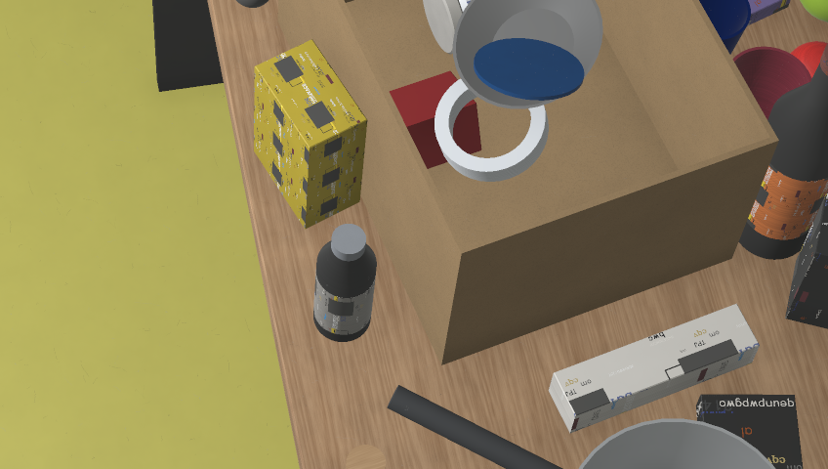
**Question:** how wide would u say the box seen at (653, 367) is
**Answer:** Roughly 0.06 m.

**Question:** Tell me the actual length of the box seen at (653, 367).
**Answer:** Roughly 0.19 m.

**Question:** How far would I have to move to get from the box seen at (653, 367) to the roll of tape seen at (486, 166) in a straight line?
**Answer:** Roughly 0.24 m.

